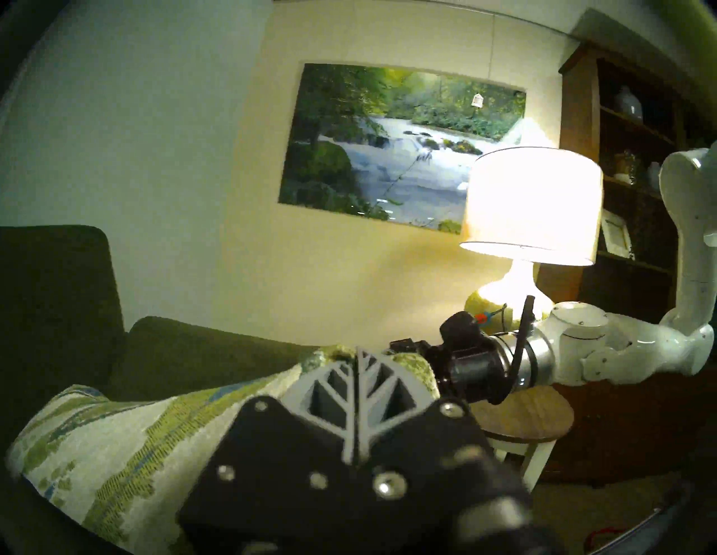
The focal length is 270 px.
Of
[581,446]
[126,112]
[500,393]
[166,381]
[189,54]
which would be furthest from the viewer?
[581,446]

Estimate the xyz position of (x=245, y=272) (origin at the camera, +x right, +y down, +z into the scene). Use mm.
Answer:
(-650, -34, 1544)

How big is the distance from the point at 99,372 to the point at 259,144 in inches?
54.46

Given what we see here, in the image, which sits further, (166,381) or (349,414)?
(166,381)

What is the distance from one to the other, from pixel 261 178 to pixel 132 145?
70.0 centimetres

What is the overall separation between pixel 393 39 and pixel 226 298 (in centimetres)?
175.2

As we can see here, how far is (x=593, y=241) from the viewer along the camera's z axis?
680 millimetres

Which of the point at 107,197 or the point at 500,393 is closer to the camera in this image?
the point at 500,393

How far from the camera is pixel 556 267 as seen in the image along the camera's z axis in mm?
1215

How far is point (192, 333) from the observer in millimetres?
529

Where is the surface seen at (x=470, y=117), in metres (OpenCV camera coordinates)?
(0.564, -0.813, 1.273)

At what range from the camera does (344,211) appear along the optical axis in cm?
143.5

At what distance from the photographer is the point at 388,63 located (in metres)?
1.318

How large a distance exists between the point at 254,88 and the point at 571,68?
176.1 centimetres

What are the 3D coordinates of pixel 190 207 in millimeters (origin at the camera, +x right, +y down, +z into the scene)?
(-825, -350, 1262)

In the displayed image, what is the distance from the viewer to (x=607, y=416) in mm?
1022

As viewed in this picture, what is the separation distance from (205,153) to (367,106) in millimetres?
867

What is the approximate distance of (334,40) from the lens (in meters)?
1.345

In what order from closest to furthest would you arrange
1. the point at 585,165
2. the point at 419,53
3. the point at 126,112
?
the point at 585,165 < the point at 126,112 < the point at 419,53

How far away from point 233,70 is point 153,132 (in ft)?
2.136

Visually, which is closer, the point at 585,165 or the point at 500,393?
the point at 500,393

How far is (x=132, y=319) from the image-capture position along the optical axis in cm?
102.1

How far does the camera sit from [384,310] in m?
1.437
